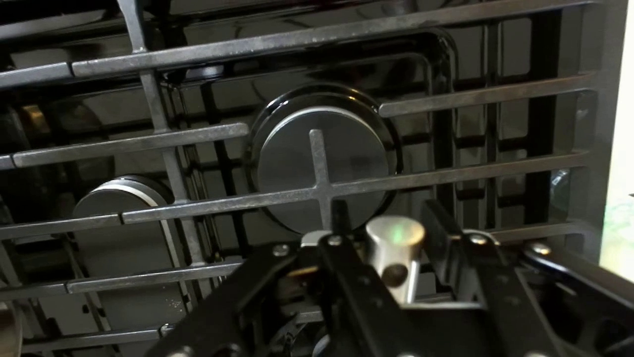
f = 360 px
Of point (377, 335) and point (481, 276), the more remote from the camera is point (481, 276).
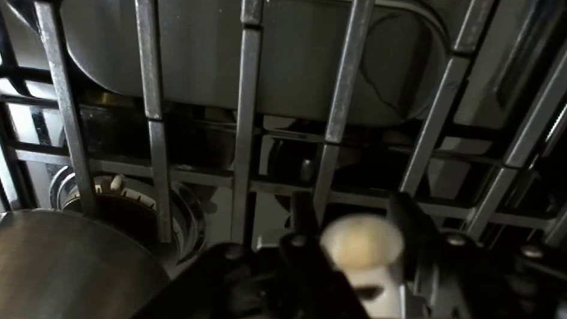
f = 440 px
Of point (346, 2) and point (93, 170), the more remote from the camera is point (93, 170).
